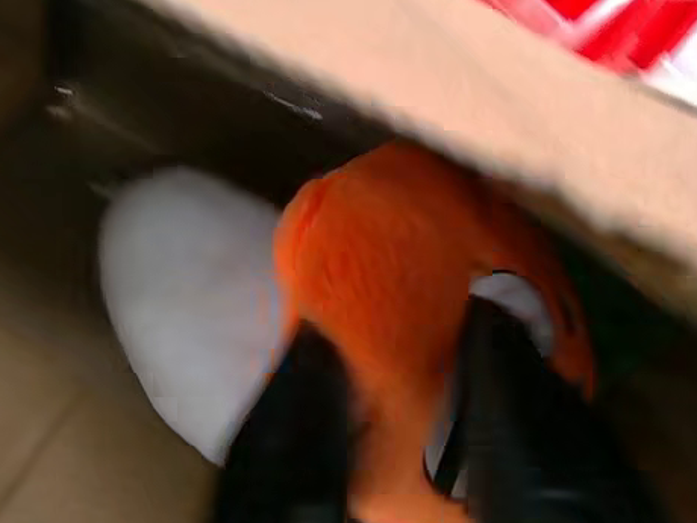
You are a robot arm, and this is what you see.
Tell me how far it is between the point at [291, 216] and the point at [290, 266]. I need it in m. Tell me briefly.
Straight line: 0.009m.
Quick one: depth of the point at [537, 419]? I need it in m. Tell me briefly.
It's roughly 0.070m from the lens.
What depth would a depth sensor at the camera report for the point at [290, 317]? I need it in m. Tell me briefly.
Around 0.086m.
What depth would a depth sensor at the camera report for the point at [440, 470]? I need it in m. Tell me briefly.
The depth is 0.089m.
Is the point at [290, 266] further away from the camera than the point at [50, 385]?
No
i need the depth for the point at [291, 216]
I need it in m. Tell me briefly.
About 0.093m from the camera.
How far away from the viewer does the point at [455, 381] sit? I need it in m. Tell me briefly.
Its depth is about 0.088m.
